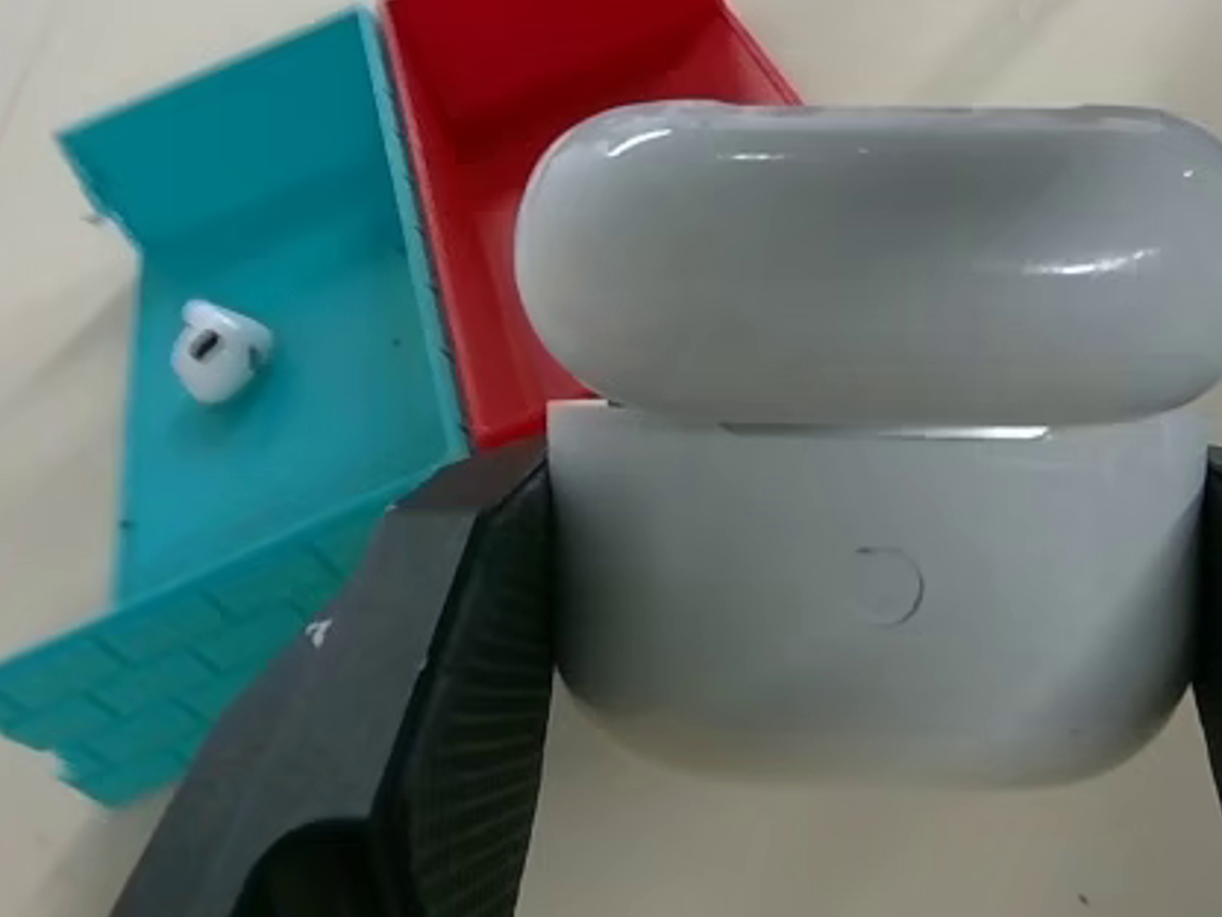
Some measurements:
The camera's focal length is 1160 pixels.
What's the white case's width? (in centimeters) -> 2.5 centimetres
Give me the longest visible dimension of the white case. (in centimeters) -> 4.8 centimetres
Find the depth of the white case. (in centimeters) -> 8.4 centimetres
